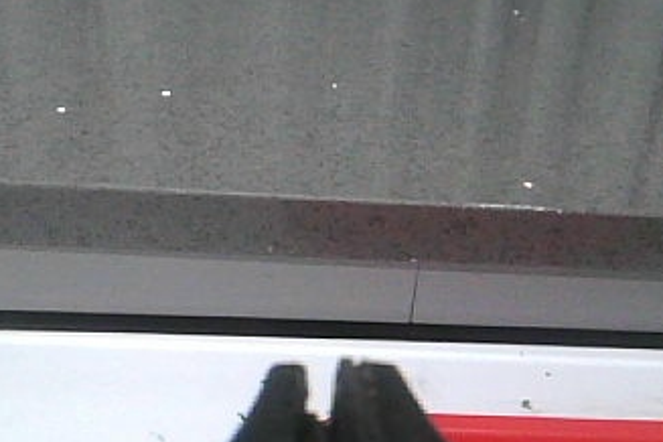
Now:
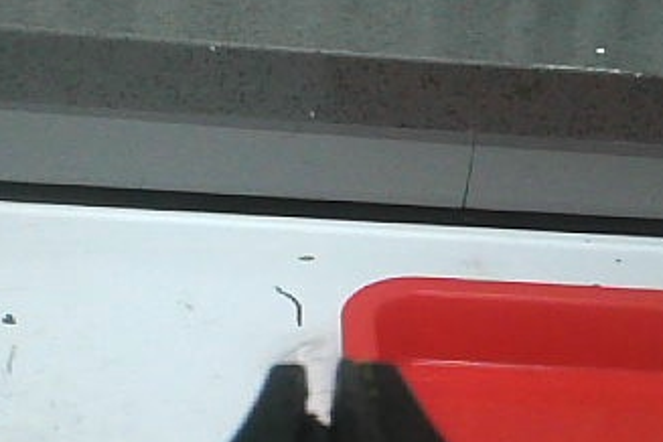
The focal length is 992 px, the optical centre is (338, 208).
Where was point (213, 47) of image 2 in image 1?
[181, 194]
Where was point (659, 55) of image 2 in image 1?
[582, 186]
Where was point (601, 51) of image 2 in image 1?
[528, 186]
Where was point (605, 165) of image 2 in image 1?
[535, 286]
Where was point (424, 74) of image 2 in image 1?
[370, 213]
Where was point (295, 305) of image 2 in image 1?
hidden
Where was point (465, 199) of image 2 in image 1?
[411, 315]
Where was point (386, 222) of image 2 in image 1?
[340, 337]
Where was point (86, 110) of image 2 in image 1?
[65, 249]
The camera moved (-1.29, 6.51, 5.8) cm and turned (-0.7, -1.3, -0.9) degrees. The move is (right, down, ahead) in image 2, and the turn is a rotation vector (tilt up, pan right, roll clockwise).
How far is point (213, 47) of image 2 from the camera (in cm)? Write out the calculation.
Match in image 1: (181, 194)
Lens distortion: small
Corrected for the turn = (181, 194) rotated by (0.7, 1.3, 0.9) degrees = (204, 180)
Parallax in y = 180 - 47 = 133 px
Pixels from centre = 180 - 208 = -28 px
Depth = (focal length * move down - pixels from centre * move ahead) / parallax = (992 * 6.51 - (-28) * 5.8) / 133 = (6457.92 - (-162.4)) / 133 = 6620.32 / 133 = 49.8 cm
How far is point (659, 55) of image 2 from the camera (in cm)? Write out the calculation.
Match in image 1: (582, 186)
Lens distortion: small
Corrected for the turn = (582, 186) rotated by (0.7, 1.3, 0.9) degrees = (607, 178)
Parallax in y = 178 - 55 = 123 px
Pixels from centre = 178 - 208 = -30 px
Depth = (focal length * move down - pixels from centre * move ahead) / parallax = (992 * 6.51 - (-30) * 5.8) / 123 = (6457.92 - (-174)) / 123 = 6631.92 / 123 = 53.9 cm
